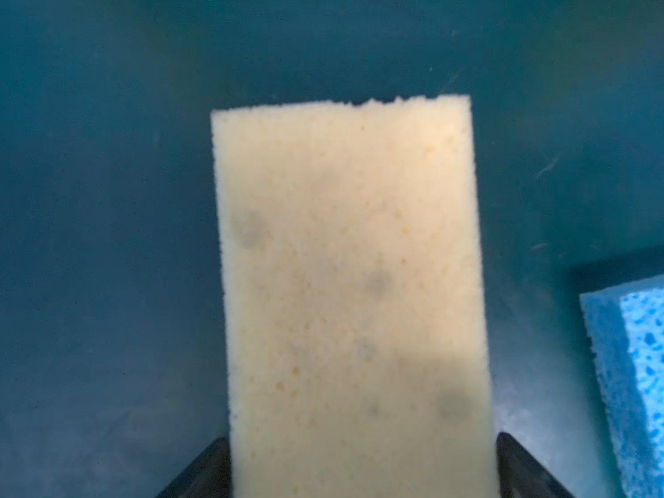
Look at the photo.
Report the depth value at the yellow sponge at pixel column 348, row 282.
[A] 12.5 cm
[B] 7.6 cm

[B]

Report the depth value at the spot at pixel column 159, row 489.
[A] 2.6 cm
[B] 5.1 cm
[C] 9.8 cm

[C]

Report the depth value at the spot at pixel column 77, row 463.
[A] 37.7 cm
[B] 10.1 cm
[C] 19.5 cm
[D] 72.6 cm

[B]

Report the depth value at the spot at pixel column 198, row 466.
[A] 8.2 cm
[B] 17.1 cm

[A]

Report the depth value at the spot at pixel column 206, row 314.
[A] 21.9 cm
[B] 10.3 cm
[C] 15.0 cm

[B]

